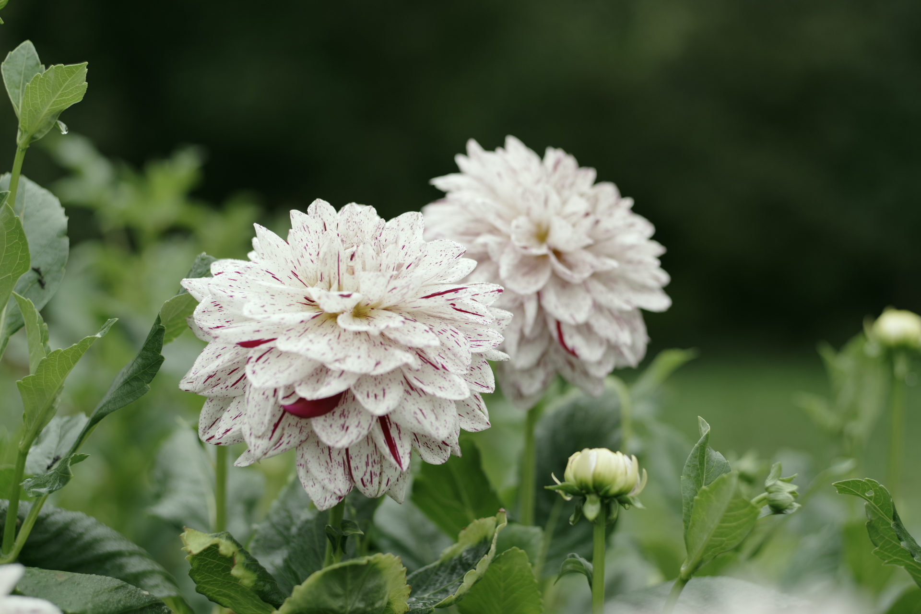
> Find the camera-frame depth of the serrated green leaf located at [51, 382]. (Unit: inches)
18.0
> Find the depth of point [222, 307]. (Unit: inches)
17.2
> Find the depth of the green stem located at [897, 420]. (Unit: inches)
26.2
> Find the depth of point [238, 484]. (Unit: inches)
25.7
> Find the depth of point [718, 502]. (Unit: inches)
17.6
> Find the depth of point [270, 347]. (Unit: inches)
16.9
